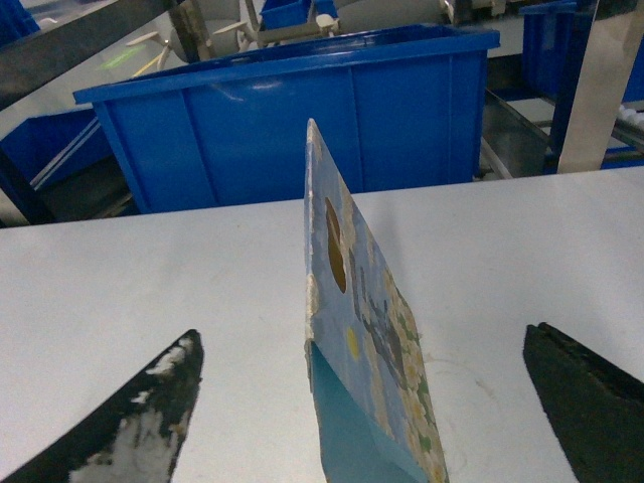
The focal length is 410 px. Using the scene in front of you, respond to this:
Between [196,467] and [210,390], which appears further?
[210,390]

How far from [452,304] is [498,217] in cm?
11.0

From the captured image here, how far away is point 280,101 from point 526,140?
0.315 m

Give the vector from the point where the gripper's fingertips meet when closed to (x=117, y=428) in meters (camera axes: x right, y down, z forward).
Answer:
(-0.045, 0.007, -0.033)

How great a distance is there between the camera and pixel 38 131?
1.478m

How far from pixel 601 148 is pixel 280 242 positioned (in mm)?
310

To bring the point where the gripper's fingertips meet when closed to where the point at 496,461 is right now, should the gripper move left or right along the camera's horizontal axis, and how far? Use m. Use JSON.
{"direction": "right", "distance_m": 0.076}

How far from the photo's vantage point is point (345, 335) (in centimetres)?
13.6

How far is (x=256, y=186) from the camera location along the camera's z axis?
20.06 inches

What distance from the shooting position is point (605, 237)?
323 millimetres

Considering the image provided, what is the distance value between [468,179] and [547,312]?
23.3 centimetres

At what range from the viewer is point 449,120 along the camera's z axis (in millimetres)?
437

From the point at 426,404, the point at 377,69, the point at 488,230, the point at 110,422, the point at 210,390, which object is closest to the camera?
the point at 110,422

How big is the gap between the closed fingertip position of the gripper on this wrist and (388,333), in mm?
115

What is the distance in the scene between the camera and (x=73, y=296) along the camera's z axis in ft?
1.248

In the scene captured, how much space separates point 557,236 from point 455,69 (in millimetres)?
198

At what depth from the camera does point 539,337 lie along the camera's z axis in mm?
108

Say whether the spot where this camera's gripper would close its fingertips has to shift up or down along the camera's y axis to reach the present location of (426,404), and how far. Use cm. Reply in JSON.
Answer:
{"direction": "down", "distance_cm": 6.6}

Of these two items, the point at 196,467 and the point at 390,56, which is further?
the point at 390,56

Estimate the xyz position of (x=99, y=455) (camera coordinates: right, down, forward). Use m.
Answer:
(-0.037, 0.032, 0.063)

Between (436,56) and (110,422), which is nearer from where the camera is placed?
(110,422)

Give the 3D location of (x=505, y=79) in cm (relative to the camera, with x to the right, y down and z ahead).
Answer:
(42.4, -42.3, 100.4)

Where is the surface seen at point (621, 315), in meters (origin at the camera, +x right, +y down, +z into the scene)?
(0.191, 0.043, 0.269)

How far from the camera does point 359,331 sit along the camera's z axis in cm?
15.7

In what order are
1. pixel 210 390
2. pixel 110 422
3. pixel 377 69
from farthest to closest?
1. pixel 377 69
2. pixel 210 390
3. pixel 110 422

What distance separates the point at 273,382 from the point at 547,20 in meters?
0.882

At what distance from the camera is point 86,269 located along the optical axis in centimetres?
41.0
